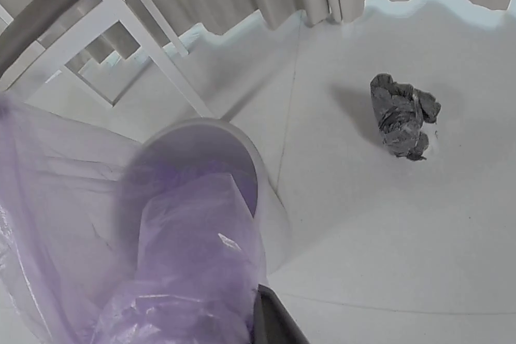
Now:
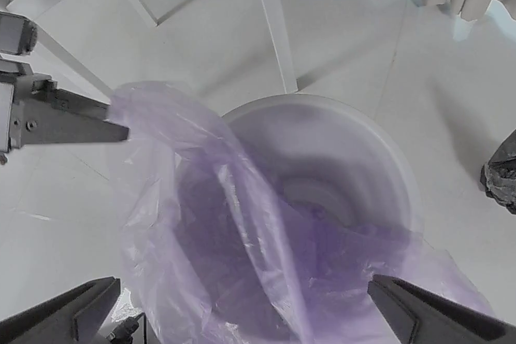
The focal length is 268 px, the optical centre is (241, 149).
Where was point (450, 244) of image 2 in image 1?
[375, 208]
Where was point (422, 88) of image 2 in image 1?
[320, 91]
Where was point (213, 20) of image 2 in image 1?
[154, 91]
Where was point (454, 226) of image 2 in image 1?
[374, 192]
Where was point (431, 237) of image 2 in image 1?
[355, 206]
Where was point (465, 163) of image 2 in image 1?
[369, 137]
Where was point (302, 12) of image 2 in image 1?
[219, 65]
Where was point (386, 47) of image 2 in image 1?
[286, 70]
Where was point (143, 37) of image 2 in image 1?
[103, 118]
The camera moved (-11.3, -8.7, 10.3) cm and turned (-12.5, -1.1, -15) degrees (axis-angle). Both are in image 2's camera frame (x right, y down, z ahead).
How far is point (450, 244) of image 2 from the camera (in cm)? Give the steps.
In image 1: (375, 208)
Lens distortion: too large to triangulate
Depth ≈ 34.9 cm
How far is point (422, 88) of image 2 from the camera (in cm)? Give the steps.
In image 1: (320, 91)
Lens distortion: too large to triangulate
Depth ≈ 45.8 cm
